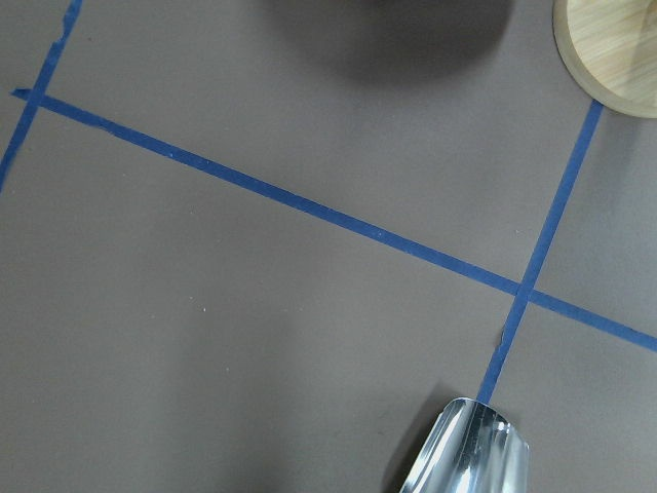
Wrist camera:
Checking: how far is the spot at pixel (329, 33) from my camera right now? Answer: About 37 cm.
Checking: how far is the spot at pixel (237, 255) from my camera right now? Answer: About 36 cm.
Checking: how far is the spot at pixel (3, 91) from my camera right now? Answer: About 36 cm.
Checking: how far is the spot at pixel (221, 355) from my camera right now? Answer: About 36 cm.
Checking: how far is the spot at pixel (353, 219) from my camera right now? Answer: About 36 cm.
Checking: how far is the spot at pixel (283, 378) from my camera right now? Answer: About 36 cm.
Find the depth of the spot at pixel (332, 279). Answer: About 36 cm.
